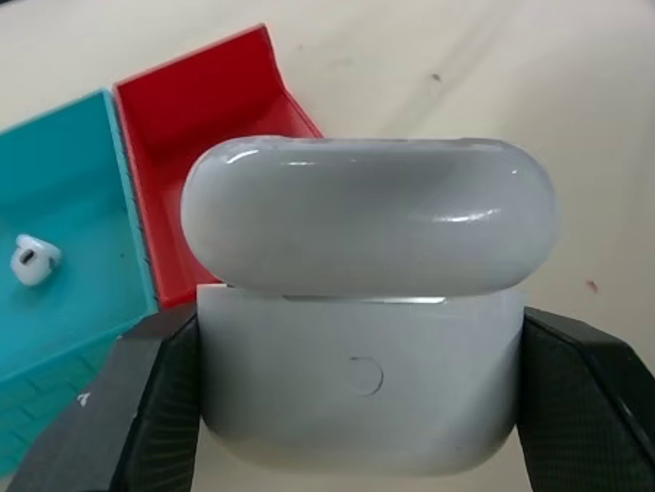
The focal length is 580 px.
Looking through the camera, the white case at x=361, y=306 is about 8.4 cm away.
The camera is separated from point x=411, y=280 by 8.0 cm.
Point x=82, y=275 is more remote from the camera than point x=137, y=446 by 22.0 cm.
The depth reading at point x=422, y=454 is 8.1 cm.
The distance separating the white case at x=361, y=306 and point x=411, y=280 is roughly 0.9 cm.
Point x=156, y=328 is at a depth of 8.5 cm.
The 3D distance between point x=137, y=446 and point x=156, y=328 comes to 2.7 cm.
